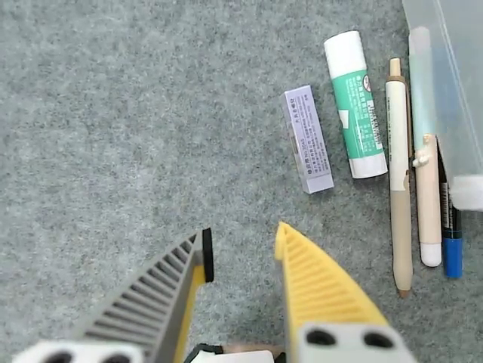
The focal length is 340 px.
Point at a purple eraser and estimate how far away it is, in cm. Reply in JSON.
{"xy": [309, 139], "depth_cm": 19.1}
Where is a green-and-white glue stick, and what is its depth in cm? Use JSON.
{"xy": [356, 106], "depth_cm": 18.8}
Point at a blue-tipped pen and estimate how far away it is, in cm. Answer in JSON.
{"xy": [452, 253], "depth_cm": 20.8}
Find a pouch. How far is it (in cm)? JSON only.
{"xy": [453, 68], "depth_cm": 20.4}
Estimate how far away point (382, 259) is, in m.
0.214
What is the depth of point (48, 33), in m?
0.199
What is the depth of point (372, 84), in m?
0.204
